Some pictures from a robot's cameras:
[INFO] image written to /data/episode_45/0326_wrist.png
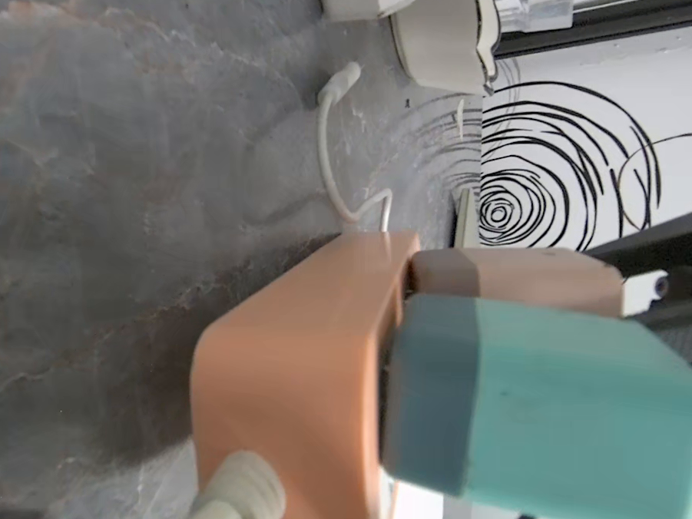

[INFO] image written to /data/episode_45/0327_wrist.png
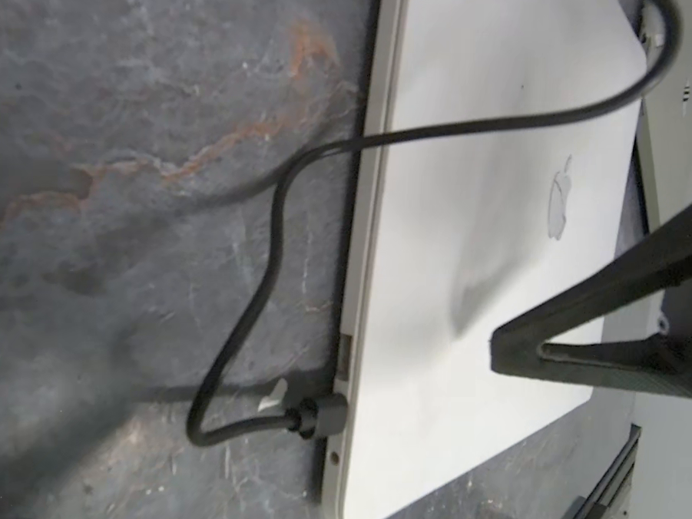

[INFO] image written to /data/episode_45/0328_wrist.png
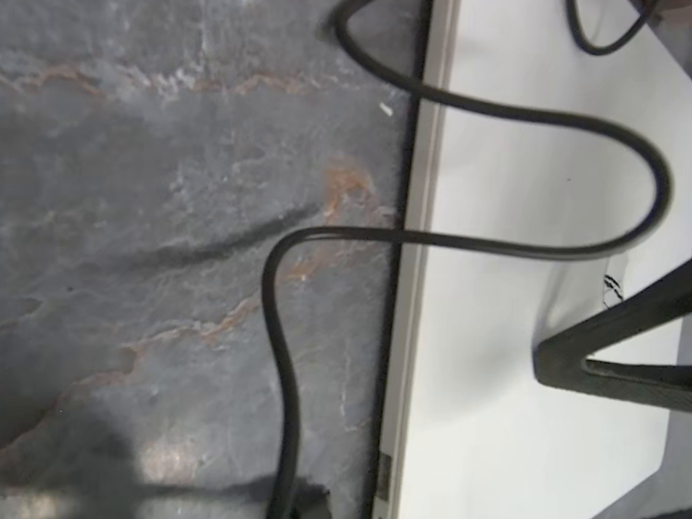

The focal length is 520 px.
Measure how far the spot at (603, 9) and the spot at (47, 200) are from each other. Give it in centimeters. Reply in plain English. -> Straight-line distance, the spot at (603, 9) to the spot at (47, 200): 21.4 cm.
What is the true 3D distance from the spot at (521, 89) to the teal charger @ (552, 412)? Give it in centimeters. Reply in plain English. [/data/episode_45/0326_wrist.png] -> The segment joining the spot at (521, 89) and the teal charger @ (552, 412) has a length of 76.3 cm.
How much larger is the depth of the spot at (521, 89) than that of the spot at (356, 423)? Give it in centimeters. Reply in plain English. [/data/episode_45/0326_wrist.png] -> Taking the spot at (356, 423) as the reference, the spot at (521, 89) is farther away by 70.2 cm.
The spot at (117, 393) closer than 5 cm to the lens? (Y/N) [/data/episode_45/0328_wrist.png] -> N
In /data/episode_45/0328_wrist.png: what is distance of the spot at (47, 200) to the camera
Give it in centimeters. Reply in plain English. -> Seen from the camera, the spot at (47, 200) lies at a depth of 7.6 cm.
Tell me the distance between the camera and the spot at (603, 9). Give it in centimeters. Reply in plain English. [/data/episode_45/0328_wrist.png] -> The camera is separated from the spot at (603, 9) by 22.0 cm.
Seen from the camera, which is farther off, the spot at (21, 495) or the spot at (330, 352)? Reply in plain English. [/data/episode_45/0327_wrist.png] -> Checking the spot at (21, 495) against the spot at (330, 352), the farther from the camera turns out to be the spot at (330, 352).
